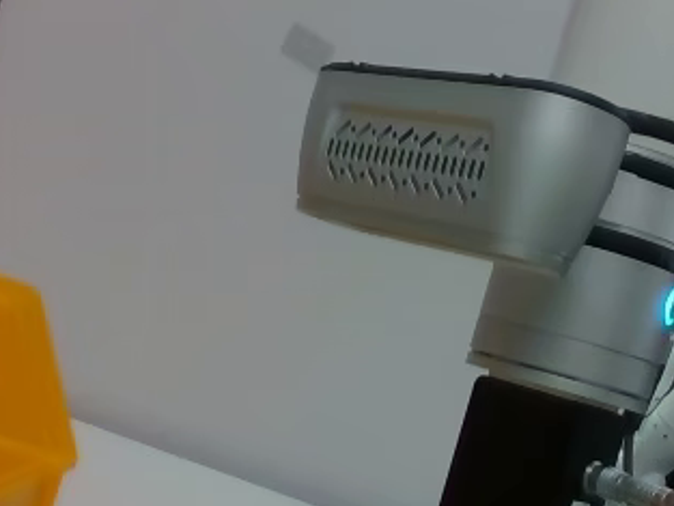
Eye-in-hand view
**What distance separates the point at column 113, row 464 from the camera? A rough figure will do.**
About 75cm

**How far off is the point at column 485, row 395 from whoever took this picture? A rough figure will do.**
About 37cm

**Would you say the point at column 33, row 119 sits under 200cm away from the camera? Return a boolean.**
True

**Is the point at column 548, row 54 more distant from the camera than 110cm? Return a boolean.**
False

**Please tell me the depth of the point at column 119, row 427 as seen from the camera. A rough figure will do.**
About 83cm

